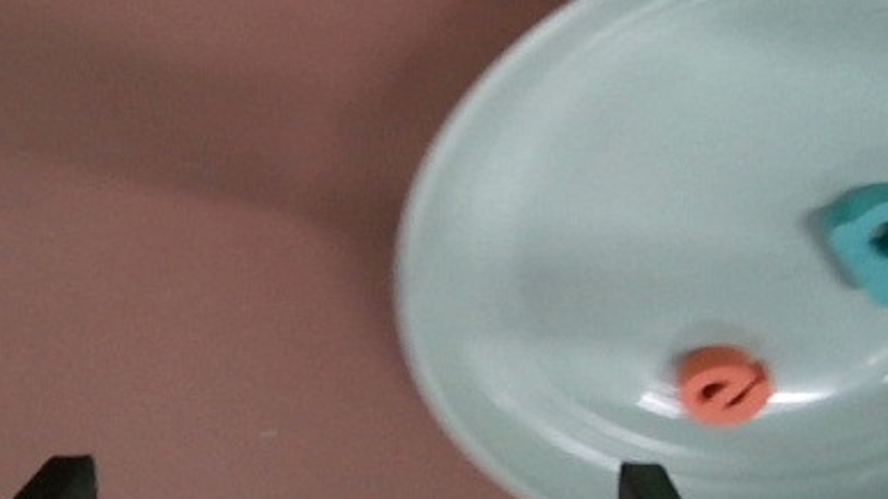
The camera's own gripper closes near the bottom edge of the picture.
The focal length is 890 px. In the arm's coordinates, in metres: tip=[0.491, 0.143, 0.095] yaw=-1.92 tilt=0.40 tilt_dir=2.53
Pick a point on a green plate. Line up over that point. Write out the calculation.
Green plate: at (601, 129)
Spot straight below the gripper: (408, 258)
Offset right in the image ≈ 0.048 m
Offset up in the image ≈ 0.030 m
Image right, in the arm's axes = (cos(yaw), sin(yaw)) = (cos(-1.92), sin(-1.92)) = (-0.342, -0.940)
Image up, in the arm's axes = (-sin(yaw), cos(yaw)) = (0.940, -0.342)
Move = offset right * image right + offset up * image up = 0.048 * (-0.342, -0.940) + 0.030 * (0.940, -0.342) = (0.012, -0.055) m
New position = tip + move = (0.491, 0.143) + (0.012, -0.055) = (0.503, 0.088) m
Length of the move = sqrt(0.012^2 + (-0.055)^2) = 0.056 m
Lined up to begin with (within 0.02 m)? 0.056 >= 0.02, so no
